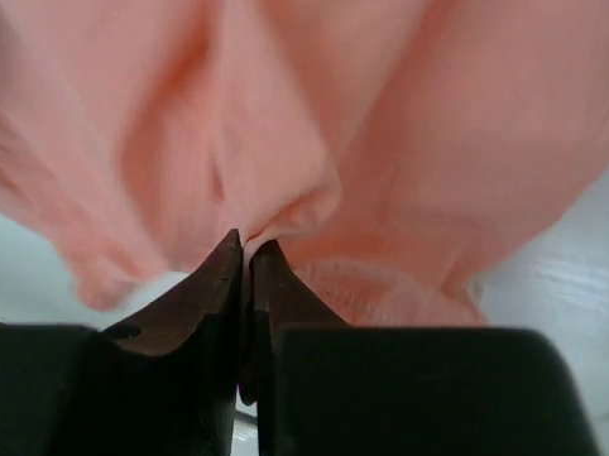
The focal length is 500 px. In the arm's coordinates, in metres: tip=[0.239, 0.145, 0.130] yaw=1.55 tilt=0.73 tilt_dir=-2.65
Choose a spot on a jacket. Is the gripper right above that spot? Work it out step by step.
Jacket: at (272, 130)
Where the gripper would land: (302, 201)
Error right in the image ≈ -0.018 m
Error up in the image ≈ 0.024 m
Image right, in the arm's axes = (cos(yaw), sin(yaw)) = (cos(1.55), sin(1.55)) = (0.021, 1.000)
Image up, in the arm's axes = (-sin(yaw), cos(yaw)) = (-1.000, 0.021)
Move = error right × image right + error up × image up = -0.018 × (0.021, 1.000) + 0.024 × (-1.000, 0.021) = (-0.024, -0.017) m
New position = tip + move = (0.239, 0.145) + (-0.024, -0.017) = (0.215, 0.128) m
Length of the move = √((-0.024)² + (-0.017)²) = 0.029 m
Lined up (within 0.02 m)? 0.029 ≥ 0.02, so no
